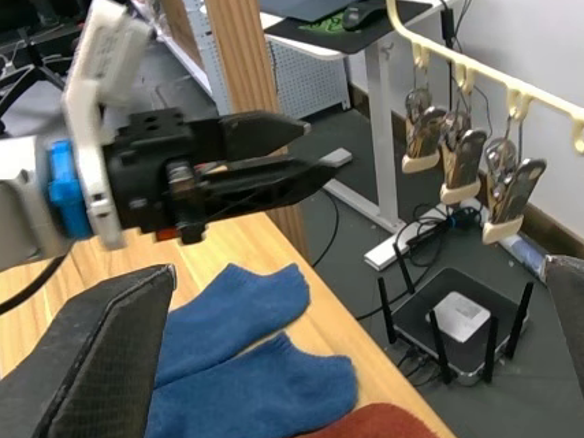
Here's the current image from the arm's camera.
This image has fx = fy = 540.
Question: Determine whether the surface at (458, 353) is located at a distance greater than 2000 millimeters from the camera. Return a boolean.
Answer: false

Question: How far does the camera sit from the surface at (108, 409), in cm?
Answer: 7.3 centimeters

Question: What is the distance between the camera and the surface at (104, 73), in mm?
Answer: 244 millimeters

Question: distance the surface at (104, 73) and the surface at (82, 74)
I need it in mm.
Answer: 9 millimeters

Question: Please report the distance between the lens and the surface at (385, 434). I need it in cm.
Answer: 37.2 centimeters

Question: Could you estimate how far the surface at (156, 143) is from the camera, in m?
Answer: 0.256 meters

